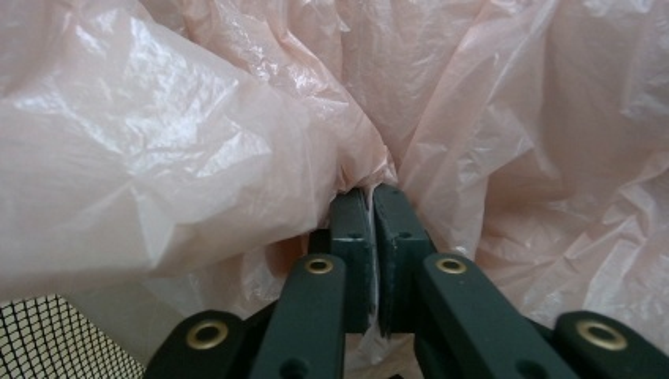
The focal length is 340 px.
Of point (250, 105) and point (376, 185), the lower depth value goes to point (250, 105).
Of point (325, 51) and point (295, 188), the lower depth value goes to point (295, 188).
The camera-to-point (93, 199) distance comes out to 2.4 inches.
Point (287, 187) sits 3.2 inches from the camera.
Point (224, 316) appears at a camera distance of 2.4 inches.
